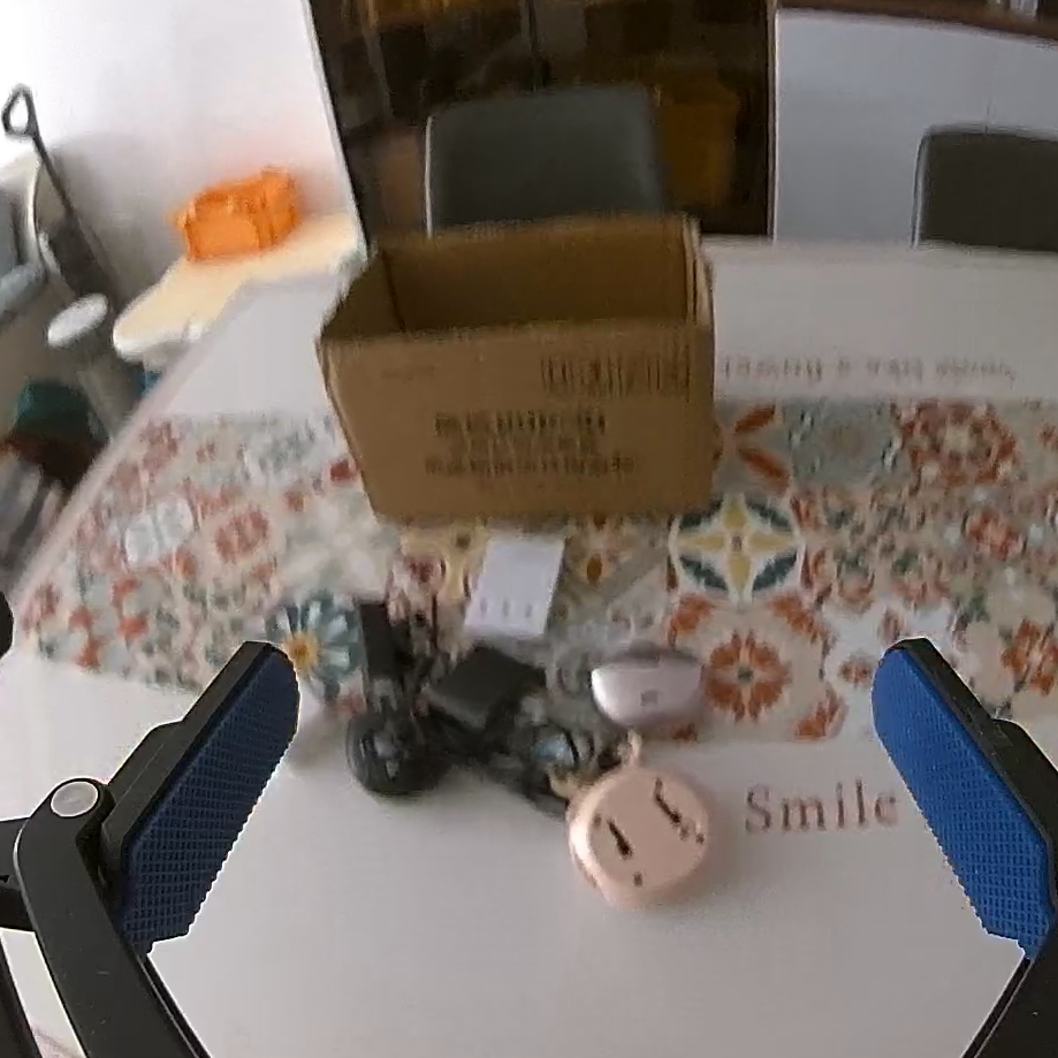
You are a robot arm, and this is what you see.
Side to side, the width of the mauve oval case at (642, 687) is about six centimetres.
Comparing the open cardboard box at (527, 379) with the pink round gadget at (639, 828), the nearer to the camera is the pink round gadget.
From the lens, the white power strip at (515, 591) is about forty-two centimetres away.
